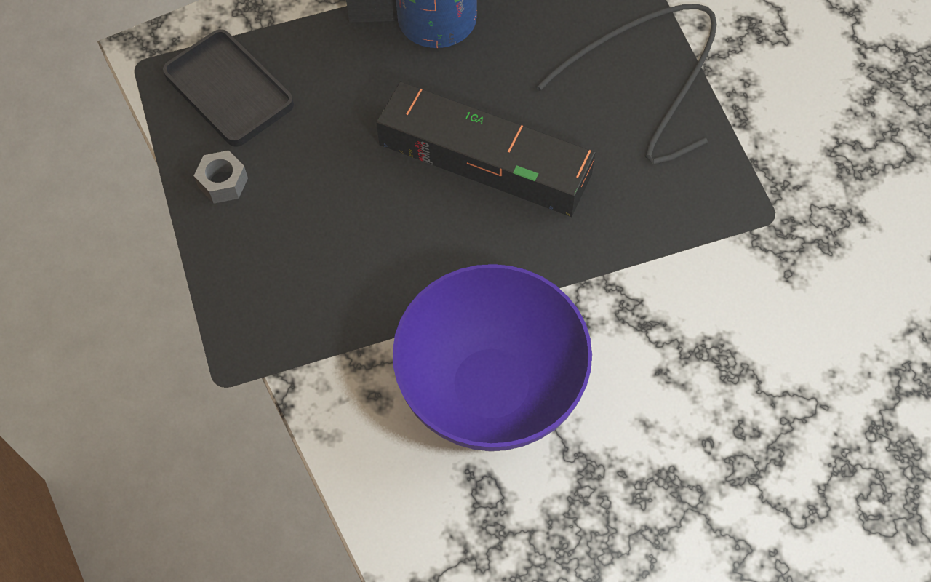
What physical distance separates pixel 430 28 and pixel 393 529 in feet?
1.515

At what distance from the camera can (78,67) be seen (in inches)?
87.63

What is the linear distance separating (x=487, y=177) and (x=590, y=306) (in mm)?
148

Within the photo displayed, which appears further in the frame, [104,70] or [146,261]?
[104,70]

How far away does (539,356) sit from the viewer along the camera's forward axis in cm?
99.3

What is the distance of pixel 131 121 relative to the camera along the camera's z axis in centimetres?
217.0

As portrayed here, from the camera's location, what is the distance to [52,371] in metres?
1.951

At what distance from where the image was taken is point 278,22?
1.164 metres

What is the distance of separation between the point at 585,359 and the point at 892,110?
0.406m

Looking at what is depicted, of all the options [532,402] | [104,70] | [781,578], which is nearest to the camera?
[781,578]

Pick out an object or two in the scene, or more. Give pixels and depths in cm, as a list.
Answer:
- nut [216, 166]: 107.9 cm

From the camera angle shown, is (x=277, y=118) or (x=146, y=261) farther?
(x=146, y=261)

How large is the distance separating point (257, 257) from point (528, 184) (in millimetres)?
242

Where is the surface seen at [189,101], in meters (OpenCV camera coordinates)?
(-0.254, -0.174, 1.117)

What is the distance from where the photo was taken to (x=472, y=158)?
1049mm

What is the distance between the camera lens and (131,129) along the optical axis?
85.11 inches

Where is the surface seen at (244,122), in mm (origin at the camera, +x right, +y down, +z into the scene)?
(-202, -154, 1108)

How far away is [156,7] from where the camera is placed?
228.7 cm
